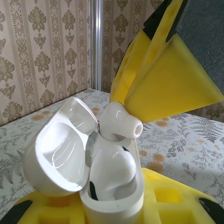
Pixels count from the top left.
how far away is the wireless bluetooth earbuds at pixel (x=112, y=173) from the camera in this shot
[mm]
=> It's roughly 56 millimeters from the lens.
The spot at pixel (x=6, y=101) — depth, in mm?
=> The spot at pixel (x=6, y=101) sits about 555 millimeters away.
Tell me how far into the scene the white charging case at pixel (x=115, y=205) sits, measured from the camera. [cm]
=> Estimated at 5.2 centimeters.
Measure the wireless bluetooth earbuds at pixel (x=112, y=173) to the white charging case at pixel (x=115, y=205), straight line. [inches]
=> About 0.4 inches, straight-line.
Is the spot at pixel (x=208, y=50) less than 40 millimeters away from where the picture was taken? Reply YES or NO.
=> NO.
